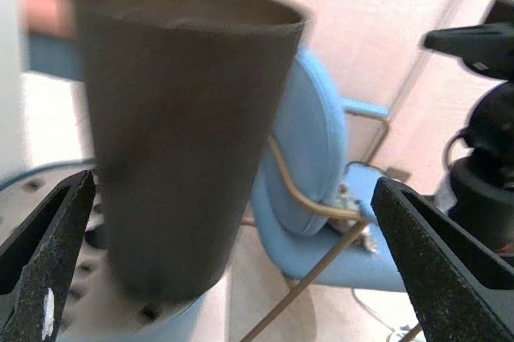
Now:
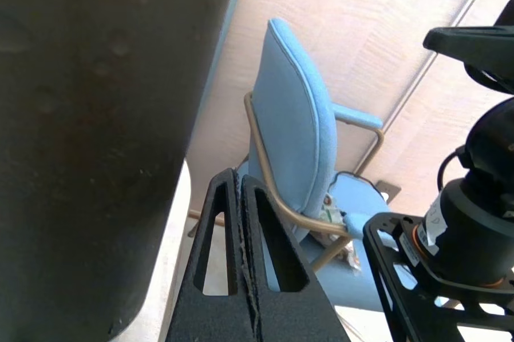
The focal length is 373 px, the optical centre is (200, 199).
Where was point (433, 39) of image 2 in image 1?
[427, 41]
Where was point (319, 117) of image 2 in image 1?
[328, 112]
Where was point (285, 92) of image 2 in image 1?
[295, 91]
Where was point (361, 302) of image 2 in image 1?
[382, 284]
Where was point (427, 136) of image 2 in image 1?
[432, 121]
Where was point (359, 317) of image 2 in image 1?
[381, 300]
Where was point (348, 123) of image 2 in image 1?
[355, 115]
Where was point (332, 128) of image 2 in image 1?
[342, 122]
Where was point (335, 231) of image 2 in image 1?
[352, 217]
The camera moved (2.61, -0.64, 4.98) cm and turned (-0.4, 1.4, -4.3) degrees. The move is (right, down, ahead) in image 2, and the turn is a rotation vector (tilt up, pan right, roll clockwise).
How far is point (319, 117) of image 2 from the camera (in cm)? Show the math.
Same point in image 1: (328, 112)
Lens distortion: small
With the camera's turn undone = (328, 112) rotated by (0.4, -1.4, 4.3) degrees = (324, 119)
Disparity in x = 324 - 319 = 5 px, too small to triangulate
Depth: about 55.0 cm
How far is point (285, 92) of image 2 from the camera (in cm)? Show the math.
Same point in image 1: (295, 91)
Lens distortion: small
With the camera's turn undone = (295, 91) rotated by (0.4, -1.4, 4.3) degrees = (293, 96)
Disparity in x = 293 - 285 = 8 px, too small to triangulate
Depth: about 64.3 cm
